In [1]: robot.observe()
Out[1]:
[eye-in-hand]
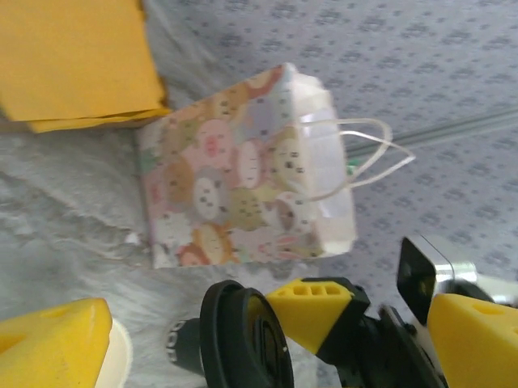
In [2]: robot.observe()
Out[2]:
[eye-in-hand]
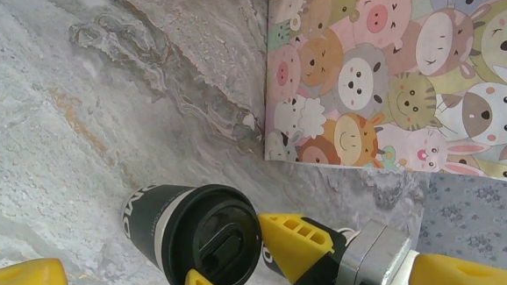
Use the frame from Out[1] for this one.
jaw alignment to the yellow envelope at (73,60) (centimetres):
22.0 to the left, 5.6 up
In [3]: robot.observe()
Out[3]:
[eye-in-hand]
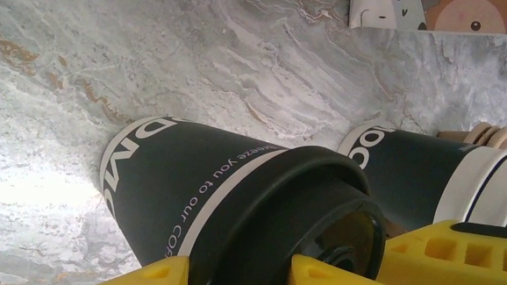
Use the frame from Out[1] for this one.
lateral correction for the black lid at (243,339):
left
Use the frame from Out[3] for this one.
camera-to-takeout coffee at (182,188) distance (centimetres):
11.3
